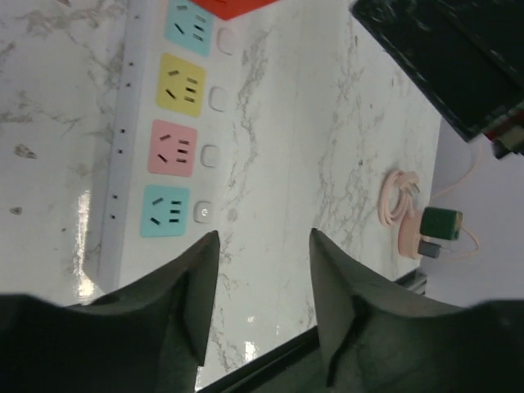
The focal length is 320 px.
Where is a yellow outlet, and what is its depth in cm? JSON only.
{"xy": [182, 79], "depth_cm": 21.1}
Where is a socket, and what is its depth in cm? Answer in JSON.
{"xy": [173, 141], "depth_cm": 21.3}
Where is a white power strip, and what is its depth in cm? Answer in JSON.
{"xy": [182, 53], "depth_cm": 20.8}
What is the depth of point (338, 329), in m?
0.087
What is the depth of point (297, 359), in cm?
42.4
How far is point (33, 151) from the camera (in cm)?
18.2
